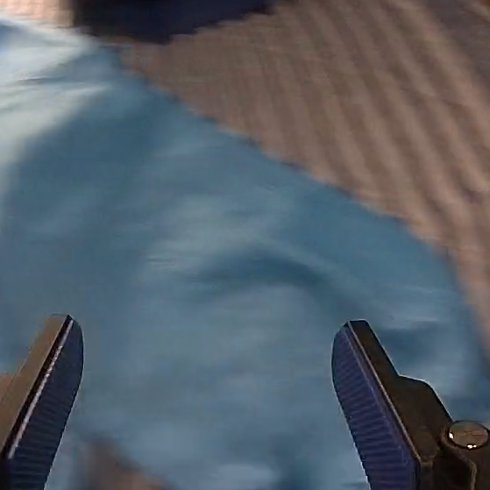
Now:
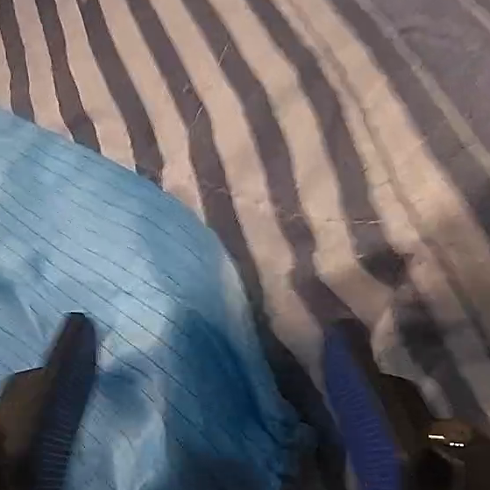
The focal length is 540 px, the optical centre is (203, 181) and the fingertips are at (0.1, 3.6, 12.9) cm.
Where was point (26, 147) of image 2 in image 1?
[319, 192]
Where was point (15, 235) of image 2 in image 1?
[319, 247]
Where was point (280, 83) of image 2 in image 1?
[485, 191]
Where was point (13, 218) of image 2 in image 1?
[316, 236]
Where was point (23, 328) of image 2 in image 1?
[323, 313]
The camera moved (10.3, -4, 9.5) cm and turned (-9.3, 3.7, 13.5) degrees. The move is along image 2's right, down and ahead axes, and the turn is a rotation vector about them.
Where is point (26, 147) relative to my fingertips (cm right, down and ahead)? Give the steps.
Same point in image 1: (319, 192)
Lens distortion: small
Corrected for the turn = (319, 192) rotated by (9.3, -3.7, -13.5) degrees = (274, 81)
Disparity in x = 274 - 26 = 248 px
Pixels from centre = 274 - 203 = 71 px
Depth = (focal length * move right - pixels from centre * move ahead) / disparity = (540 * 10.3 - 71 * 9.5) / 248 = (5562 - 674.5) / 248 = 4887.5 / 248 = 19.7 cm
Right of the camera: about -6.7 cm
Down from the camera: about -1.3 cm
Offset = (right, down, depth) - fingertips = (-6.7, -1.3, 19.7) - (0.1, 3.6, 12.9) = (-6.8, -4.9, 6.8) cm
Between the fingers? no
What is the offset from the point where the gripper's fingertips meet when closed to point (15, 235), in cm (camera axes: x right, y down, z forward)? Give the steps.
Same point in image 1: (319, 247)
Lens distortion: small
Corrected for the turn = (319, 247) rotated by (9.3, -3.7, -13.5) degrees = (285, 135)
Disparity in x = 285 - 15 = 270 px
Pixels from centre = 285 - 203 = 82 px
Depth = (focal length * move right - pixels from centre * move ahead) / disparity = (540 * 10.3 - 82 * 9.5) / 270 = (5562 - 779) / 270 = 4783 / 270 = 17.7 cm
Right of the camera: about -6.5 cm
Down from the camera: about 1.9 cm
Offset = (right, down, depth) - fingertips = (-6.5, 1.9, 17.7) - (0.1, 3.6, 12.9) = (-6.6, -1.7, 4.8) cm
Between the fingers? no
